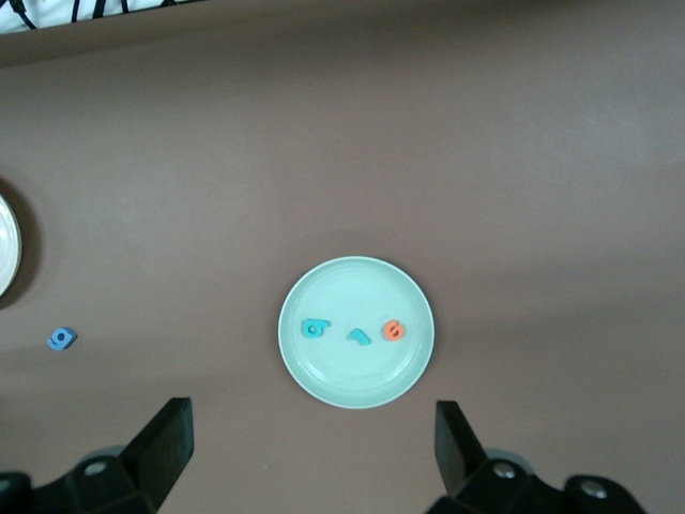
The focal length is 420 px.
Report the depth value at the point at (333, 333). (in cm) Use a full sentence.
Along the camera's viewing axis, the point at (333, 333) is 55.2cm out.
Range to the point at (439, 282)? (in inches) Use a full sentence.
The depth of the point at (439, 282) is 21.5in.
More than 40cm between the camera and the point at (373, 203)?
Yes
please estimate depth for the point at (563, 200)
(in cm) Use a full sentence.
The point at (563, 200) sits 53.5cm from the camera.
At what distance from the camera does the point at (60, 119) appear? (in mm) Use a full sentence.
From where the picture was taken, the point at (60, 119) is about 545mm away.
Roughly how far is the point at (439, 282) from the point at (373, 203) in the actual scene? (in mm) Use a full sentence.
From the point at (439, 282) to the point at (373, 203) it is 135mm.
